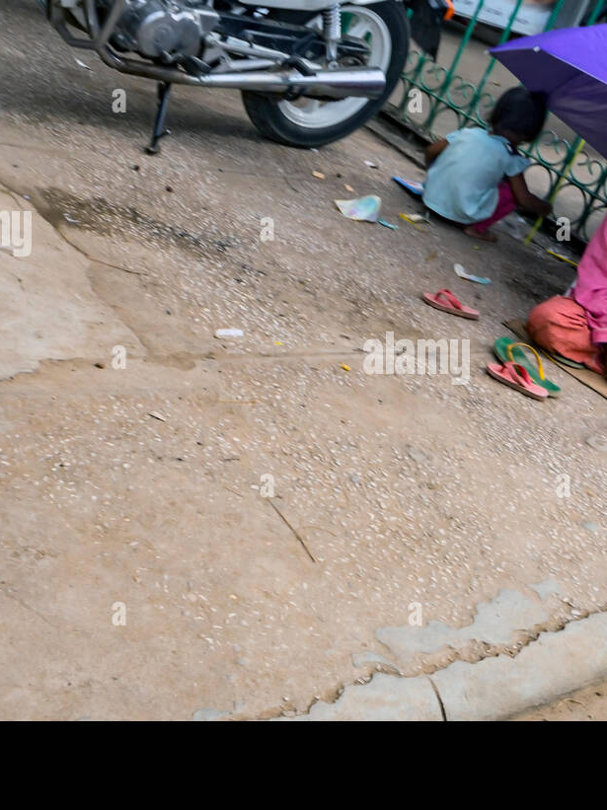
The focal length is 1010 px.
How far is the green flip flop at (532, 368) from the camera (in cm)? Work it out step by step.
Opposite edges: (493, 343), (560, 387)
Physical size ≈ 32.2 cm
Apparent size = √((560 − 493)² + (387 − 343)²) = 80 px
Depth = focal length × physical size / apparent size = 1010 × 32.2 / 80 = 406.5 cm
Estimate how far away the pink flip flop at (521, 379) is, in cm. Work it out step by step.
Opposite edges: (486, 365), (548, 397)
Physical size ≈ 26.7 cm
Apparent size = √((548 − 486)² + (397 − 365)²) = 70 px
Depth = focal length × physical size / apparent size = 1010 × 26.7 / 70 = 385.2 cm
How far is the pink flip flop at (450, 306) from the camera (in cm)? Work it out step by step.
Opposite edges: (422, 294), (479, 316)
Physical size ≈ 26.1 cm
Apparent size = √((479 − 422)² + (316 − 294)²) = 61 px
Depth = focal length × physical size / apparent size = 1010 × 26.1 / 61 = 432.1 cm
